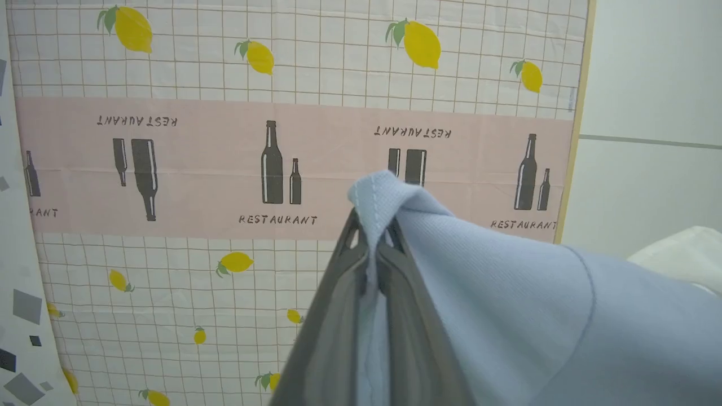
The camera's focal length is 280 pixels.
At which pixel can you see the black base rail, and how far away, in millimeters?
No black base rail in view, so I can't say.
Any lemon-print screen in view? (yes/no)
Yes.
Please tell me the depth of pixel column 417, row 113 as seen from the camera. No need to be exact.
I'd say 562 mm.
